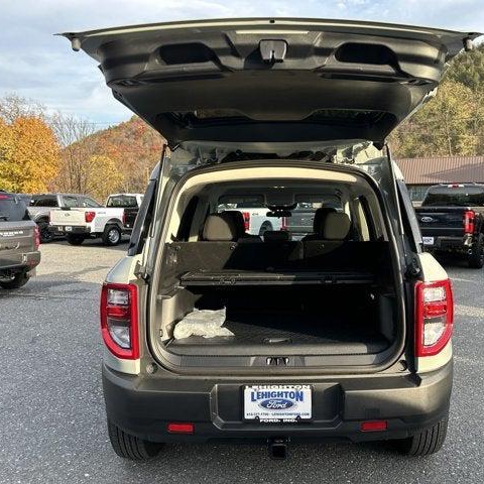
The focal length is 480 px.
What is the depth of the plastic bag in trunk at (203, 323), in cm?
302.8
